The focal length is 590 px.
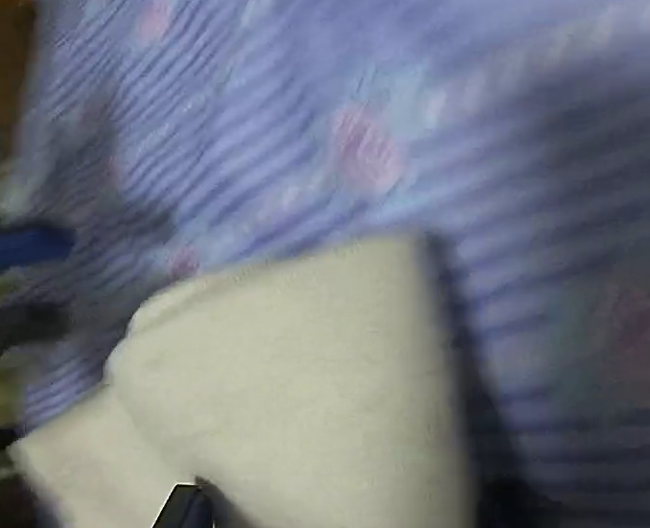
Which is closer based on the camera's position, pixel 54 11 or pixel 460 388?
pixel 460 388

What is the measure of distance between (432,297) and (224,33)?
0.109 meters

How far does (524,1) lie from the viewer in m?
0.098

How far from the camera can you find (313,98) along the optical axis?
13.7cm

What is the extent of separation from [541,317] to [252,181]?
8.6 centimetres

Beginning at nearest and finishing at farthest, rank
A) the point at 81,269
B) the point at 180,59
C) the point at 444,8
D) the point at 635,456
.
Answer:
the point at 635,456, the point at 444,8, the point at 180,59, the point at 81,269

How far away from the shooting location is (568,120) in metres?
0.094

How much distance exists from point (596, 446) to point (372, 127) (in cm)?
7.8

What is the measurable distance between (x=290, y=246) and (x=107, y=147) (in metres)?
0.128

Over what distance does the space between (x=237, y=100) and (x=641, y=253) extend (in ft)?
0.377

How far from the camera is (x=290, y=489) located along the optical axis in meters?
0.105

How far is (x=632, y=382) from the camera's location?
87 mm

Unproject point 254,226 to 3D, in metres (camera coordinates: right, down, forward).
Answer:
(-0.019, -0.010, 0.156)

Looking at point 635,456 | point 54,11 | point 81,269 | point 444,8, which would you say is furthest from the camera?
point 54,11

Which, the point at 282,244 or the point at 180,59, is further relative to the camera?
the point at 180,59

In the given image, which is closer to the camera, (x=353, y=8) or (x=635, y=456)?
(x=635, y=456)

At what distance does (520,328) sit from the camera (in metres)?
0.103

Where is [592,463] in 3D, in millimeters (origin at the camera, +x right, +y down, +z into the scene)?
(48, 34, 93)

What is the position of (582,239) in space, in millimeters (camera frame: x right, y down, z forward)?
(43, -5, 93)

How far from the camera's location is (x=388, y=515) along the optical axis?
9.4 cm

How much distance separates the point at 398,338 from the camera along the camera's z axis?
105mm

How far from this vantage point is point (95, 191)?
0.791 ft

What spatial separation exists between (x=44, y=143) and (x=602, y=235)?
0.308m
